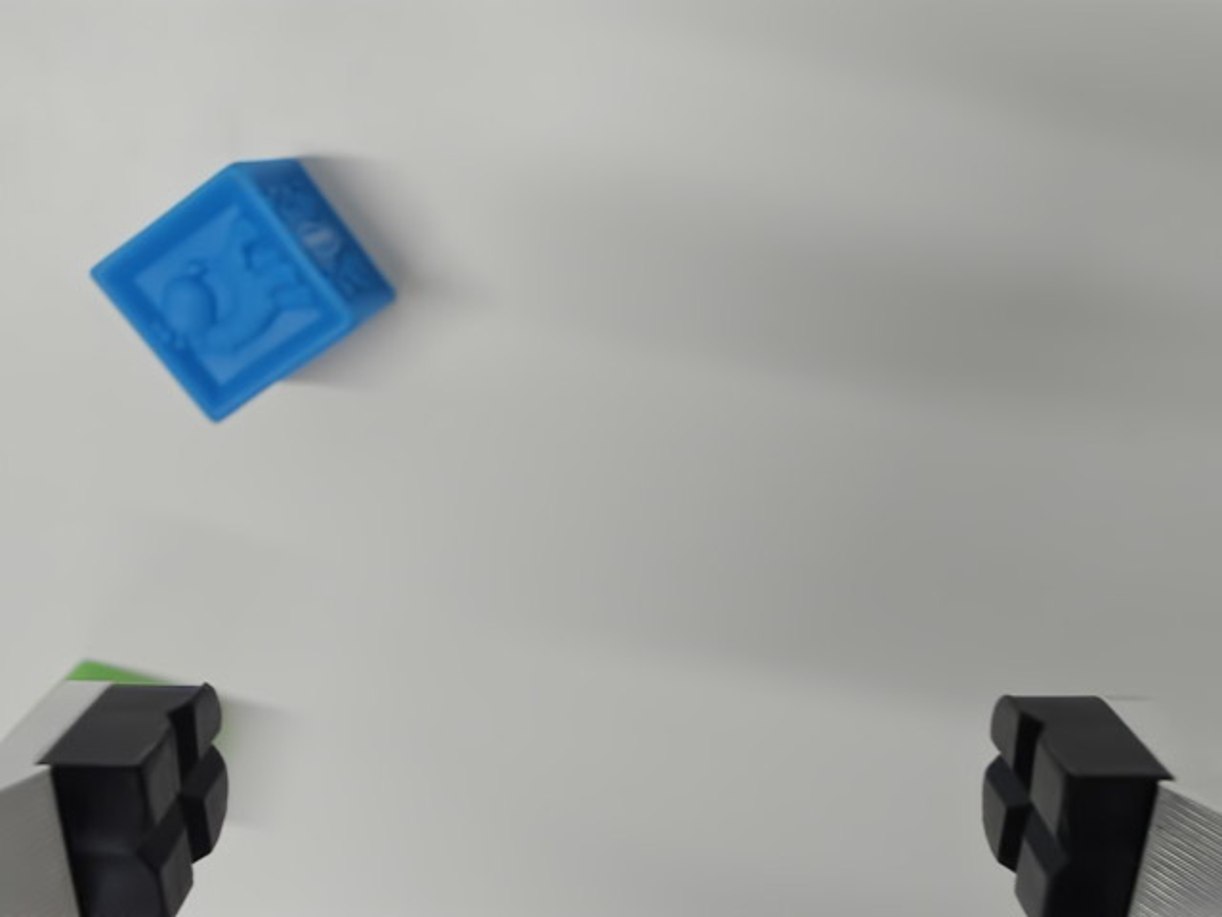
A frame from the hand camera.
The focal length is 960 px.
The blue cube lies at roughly 10.8 inches from the camera.
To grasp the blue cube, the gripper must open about 2.8 inches.
